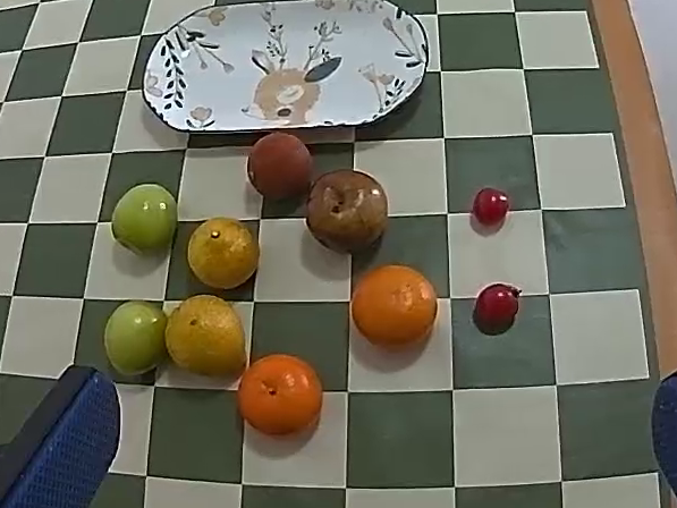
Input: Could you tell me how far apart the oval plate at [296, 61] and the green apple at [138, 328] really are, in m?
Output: 0.302 metres
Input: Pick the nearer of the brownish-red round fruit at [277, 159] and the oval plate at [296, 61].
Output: the brownish-red round fruit
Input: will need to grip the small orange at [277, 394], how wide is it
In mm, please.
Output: 63 millimetres
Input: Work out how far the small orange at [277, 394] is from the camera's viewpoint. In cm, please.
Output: 48.6 centimetres
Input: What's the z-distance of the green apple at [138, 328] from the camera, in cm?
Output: 51.7 centimetres
